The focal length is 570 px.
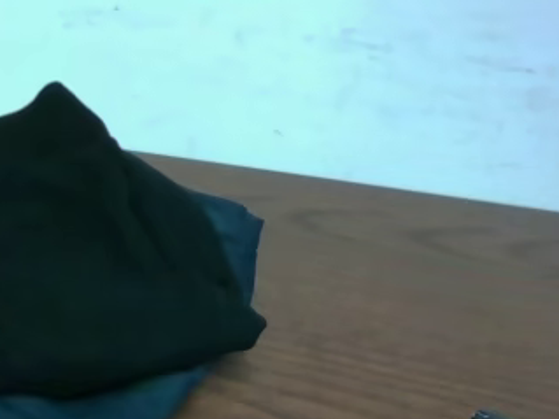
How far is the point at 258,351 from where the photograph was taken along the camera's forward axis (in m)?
0.362

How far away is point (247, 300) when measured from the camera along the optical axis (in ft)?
1.078

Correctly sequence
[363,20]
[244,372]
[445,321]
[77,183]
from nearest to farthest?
[77,183]
[244,372]
[445,321]
[363,20]

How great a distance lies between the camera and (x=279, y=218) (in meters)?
0.528

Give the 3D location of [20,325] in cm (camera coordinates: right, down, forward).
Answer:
(-11.1, 5.0, 22.9)

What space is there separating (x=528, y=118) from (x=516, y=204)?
0.094m

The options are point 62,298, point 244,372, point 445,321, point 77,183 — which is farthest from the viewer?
point 445,321

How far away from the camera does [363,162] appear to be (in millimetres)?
618

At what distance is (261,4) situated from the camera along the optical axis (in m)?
0.545

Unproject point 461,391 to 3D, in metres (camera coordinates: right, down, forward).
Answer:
(0.111, 0.114, 0.367)

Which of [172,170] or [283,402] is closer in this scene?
[283,402]

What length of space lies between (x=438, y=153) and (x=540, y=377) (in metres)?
0.276

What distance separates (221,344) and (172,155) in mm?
364

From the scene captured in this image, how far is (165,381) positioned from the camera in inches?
10.49

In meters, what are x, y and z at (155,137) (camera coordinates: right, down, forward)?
(-0.134, -0.077, 0.601)

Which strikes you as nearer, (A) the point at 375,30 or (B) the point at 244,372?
(B) the point at 244,372

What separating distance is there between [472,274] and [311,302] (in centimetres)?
15.8

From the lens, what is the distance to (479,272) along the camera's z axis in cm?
50.5

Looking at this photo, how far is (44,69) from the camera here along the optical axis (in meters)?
0.565

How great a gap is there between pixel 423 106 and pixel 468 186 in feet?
0.344

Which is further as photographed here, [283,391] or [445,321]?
[445,321]

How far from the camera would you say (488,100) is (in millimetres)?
592

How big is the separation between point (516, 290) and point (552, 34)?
24.3 cm
